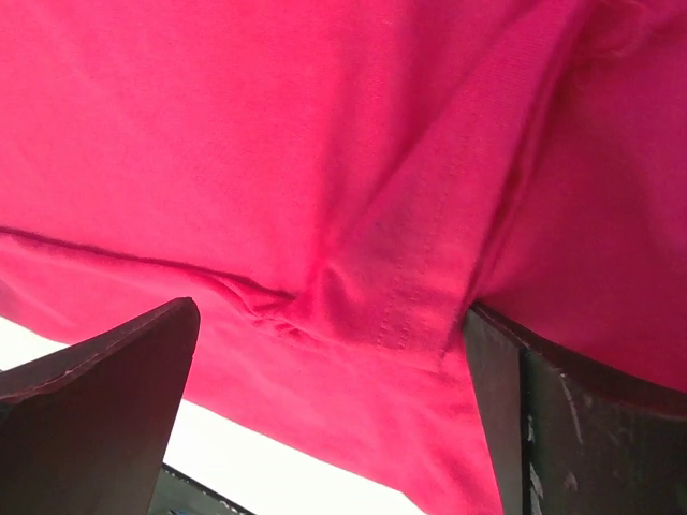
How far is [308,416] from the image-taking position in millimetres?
230

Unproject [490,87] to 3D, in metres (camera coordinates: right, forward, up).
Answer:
(0.036, 0.111, 0.041)

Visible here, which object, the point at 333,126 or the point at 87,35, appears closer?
the point at 333,126

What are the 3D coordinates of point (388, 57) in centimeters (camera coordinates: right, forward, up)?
(1.2, 12.2, 5.3)

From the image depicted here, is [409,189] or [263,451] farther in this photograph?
[263,451]

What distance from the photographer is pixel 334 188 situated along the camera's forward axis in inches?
5.94

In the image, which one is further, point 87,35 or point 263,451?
point 263,451

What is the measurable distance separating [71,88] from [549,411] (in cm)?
21.8

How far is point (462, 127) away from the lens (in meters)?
0.119

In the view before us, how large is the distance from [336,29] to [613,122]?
7.5 cm

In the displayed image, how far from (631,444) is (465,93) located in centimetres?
8.7

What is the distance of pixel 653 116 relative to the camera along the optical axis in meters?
0.100

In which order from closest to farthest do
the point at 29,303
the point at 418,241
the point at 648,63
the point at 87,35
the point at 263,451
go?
the point at 648,63
the point at 418,241
the point at 87,35
the point at 263,451
the point at 29,303

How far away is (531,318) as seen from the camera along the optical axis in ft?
0.457

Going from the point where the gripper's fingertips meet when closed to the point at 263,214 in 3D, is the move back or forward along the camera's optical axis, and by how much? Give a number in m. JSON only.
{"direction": "forward", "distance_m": 0.024}

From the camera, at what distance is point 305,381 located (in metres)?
0.214

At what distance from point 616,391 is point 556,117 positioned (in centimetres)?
6.7

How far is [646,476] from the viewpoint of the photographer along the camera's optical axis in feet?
0.193

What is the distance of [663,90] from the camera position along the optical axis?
0.317 ft

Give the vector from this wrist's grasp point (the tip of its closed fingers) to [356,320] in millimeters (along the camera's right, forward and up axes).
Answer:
(9, 17, -5)

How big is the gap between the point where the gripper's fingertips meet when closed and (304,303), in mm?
34

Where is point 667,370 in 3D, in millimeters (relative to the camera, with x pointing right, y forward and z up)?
(91, 127, -32)

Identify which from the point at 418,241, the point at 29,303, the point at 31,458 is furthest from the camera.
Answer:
the point at 29,303

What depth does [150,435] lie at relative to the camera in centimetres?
11.4

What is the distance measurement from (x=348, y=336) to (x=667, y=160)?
0.110 m

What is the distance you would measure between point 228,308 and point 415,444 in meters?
0.101

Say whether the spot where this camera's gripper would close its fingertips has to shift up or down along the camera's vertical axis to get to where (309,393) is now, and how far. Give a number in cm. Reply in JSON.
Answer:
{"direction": "down", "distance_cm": 4.7}
